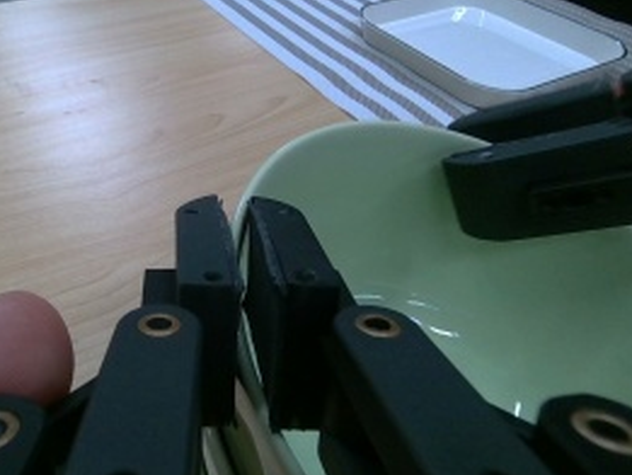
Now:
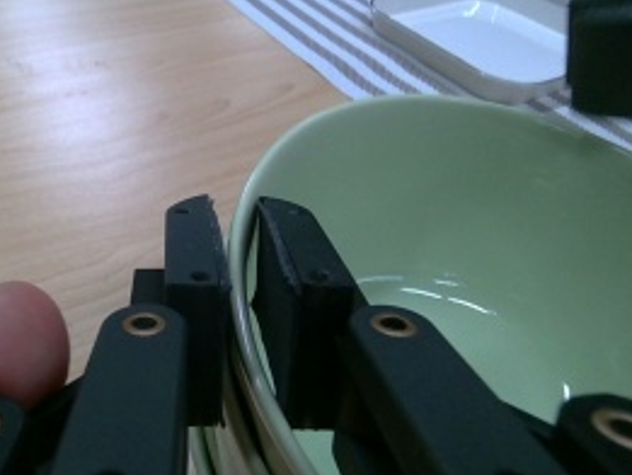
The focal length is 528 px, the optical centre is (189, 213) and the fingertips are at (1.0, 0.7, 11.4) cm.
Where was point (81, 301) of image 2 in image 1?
[84, 318]
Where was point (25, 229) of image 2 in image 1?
[29, 248]
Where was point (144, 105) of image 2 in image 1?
[140, 122]
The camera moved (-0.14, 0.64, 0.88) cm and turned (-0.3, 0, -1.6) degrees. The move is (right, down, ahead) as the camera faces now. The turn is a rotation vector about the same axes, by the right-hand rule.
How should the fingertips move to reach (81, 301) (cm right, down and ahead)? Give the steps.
In image 1: (84, 318)
Lens distortion: small
Without the rotation = (84, 318) rotated by (0.3, 0, 1.6) degrees = (81, 312)
Parallax in y = 312 - 301 = 11 px
Pixels from centre = 312 - 213 = 99 px
Depth = (focal length * move down - pixels from centre * move ahead) / parallax = (528 * 0.64 - 99 * 0.88) / 11 = (337.92 - 87.12) / 11 = 250.8 / 11 = 22.8 cm
Right of the camera = (x - centre x) * depth / focal length = (81 - 189) * 22.8 / 528 = -4.7 cm
Down from the camera = (y - centre y) * depth / focal length = (301 - 213) * 22.8 / 528 = 3.8 cm
Offset = (right, down, depth) - fingertips = (-4.7, 3.8, 22.8) - (1.0, 0.7, 11.4) = (-5.7, 3.1, 11.4) cm
If I closed now, would that point be between the fingertips? no
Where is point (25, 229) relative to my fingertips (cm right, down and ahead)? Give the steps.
In image 1: (29, 248)
Lens distortion: small
Without the rotation = (29, 248) rotated by (0.3, 0, 1.6) degrees = (28, 241)
Parallax in y = 241 - 229 = 12 px
Pixels from centre = 241 - 213 = 28 px
Depth = (focal length * move down - pixels from centre * move ahead) / parallax = (528 * 0.64 - 28 * 0.88) / 12 = (337.92 - 24.64) / 12 = 313.28 / 12 = 26.1 cm
Right of the camera = (x - centre x) * depth / focal length = (25 - 189) * 26.1 / 528 = -8.1 cm
Down from the camera = (y - centre y) * depth / focal length = (229 - 213) * 26.1 / 528 = 0.8 cm
Offset = (right, down, depth) - fingertips = (-8.1, 0.8, 26.1) - (1.0, 0.7, 11.4) = (-9.1, 0.1, 14.7) cm
If I closed now, would that point be between the fingertips? no
